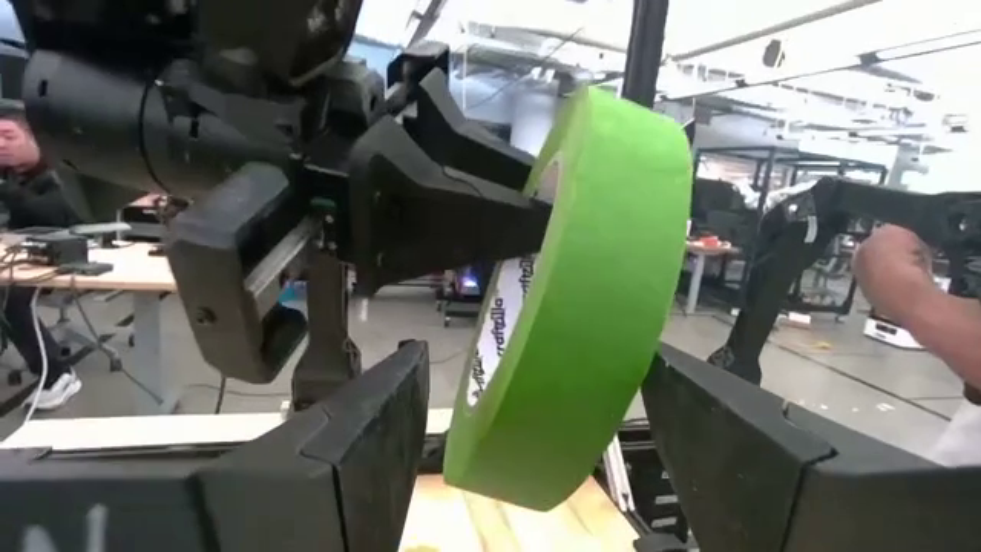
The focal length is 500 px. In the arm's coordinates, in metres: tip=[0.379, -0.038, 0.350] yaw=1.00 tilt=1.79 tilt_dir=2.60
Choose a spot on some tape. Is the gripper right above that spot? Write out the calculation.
Tape: pixel (590, 292)
Spot straight below the gripper: (540, 367)
Gap right in the image ≈ 0.006 m
Gap up in the image ≈ -0.015 m, ignoring height (the point only appears above the landing spot because of the viewpoint)
Image right, in the arm's axes = (cos(yaw), sin(yaw)) = (cos(1.00), sin(1.00)) = (0.540, 0.841)
Image up, in the arm's axes = (-sin(yaw), cos(yaw)) = (-0.841, 0.540)
Move = gap right × image right + gap up × image up = 0.006 × (0.540, 0.841) + (-0.015) × (-0.841, 0.540) = (0.016, -0.003) m
Target = tip + move = (0.379, -0.038) + (0.016, -0.003) = (0.395, -0.041) m
Distance to move = √(0.016² + (-0.003)²) = 0.016 m
Lined up (within 0.02 m)? 0.016 < 0.02, so yes
